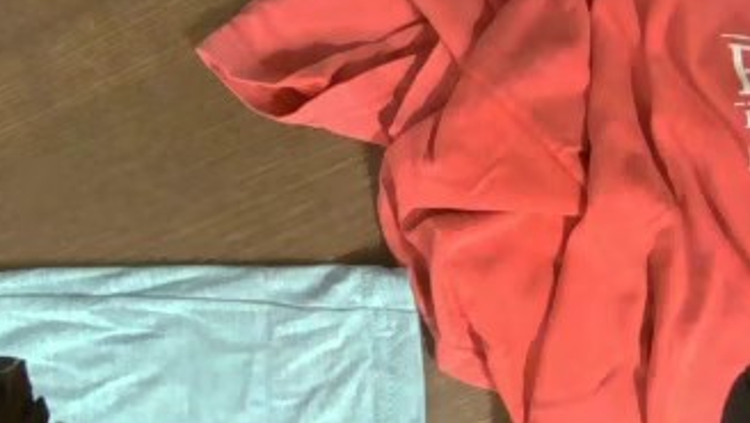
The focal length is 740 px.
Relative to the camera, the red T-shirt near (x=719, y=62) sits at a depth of 0.305 m.
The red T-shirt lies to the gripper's right.
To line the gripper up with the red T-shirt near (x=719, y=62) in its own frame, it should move 0.139 m to the right and 0.031 m down.
